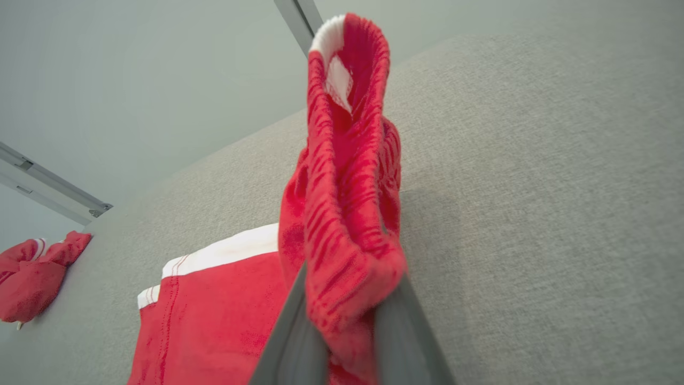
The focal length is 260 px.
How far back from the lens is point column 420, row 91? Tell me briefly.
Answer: Approximately 10.7 inches.
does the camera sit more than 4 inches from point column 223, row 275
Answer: Yes.
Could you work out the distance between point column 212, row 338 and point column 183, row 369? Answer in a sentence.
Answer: That's roughly 1.1 inches.
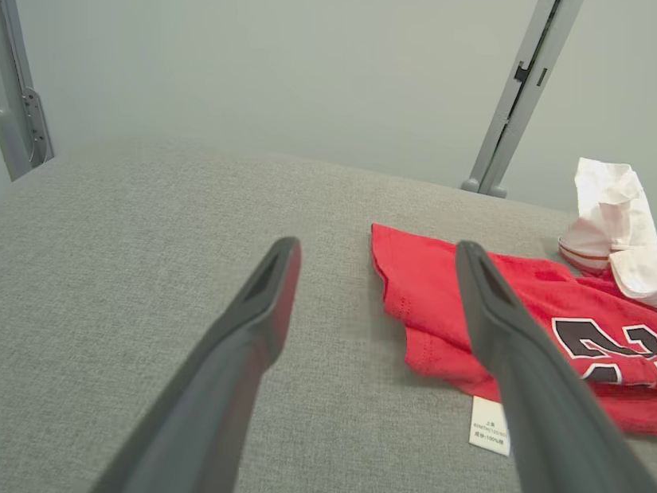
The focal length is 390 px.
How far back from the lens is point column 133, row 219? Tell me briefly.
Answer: Approximately 13.8 inches.
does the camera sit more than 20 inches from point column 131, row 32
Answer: Yes.
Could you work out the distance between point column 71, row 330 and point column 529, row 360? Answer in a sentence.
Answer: That's roughly 10.9 inches.
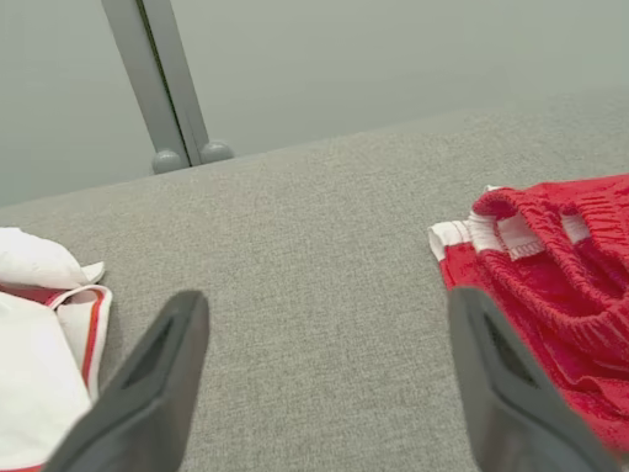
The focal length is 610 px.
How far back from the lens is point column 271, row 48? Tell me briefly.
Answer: Approximately 29.3 inches.
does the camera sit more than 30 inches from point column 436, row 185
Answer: No.
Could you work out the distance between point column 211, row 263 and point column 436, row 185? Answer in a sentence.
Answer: That's roughly 5.6 inches.
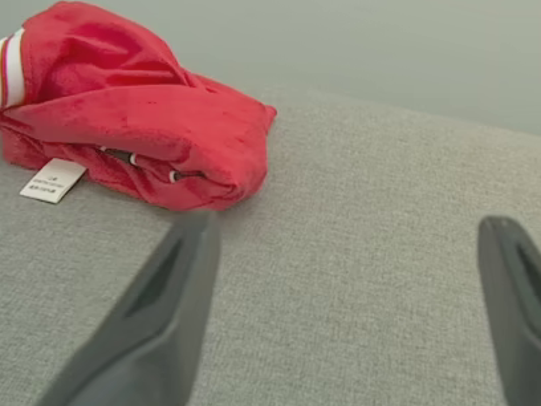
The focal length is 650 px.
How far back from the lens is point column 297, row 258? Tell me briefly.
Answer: Approximately 13.6 inches.
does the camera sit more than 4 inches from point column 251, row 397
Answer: Yes.
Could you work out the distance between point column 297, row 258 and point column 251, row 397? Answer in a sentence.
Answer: That's roughly 3.6 inches.
